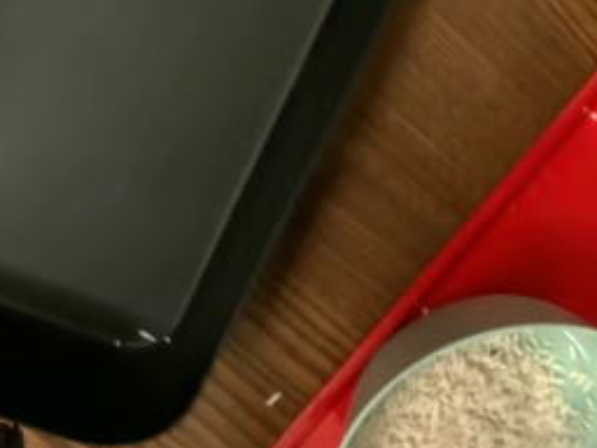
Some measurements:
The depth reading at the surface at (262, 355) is 26.3 cm.
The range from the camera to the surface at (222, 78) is 22.9 cm.
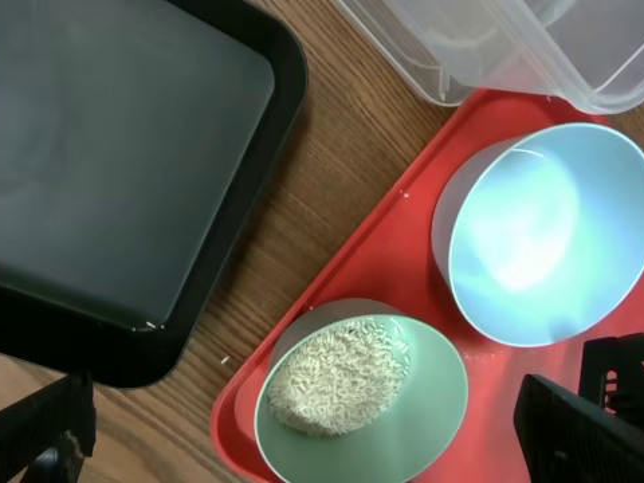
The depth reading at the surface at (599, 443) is 7.0 cm.
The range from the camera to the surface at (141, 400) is 25.8 cm.
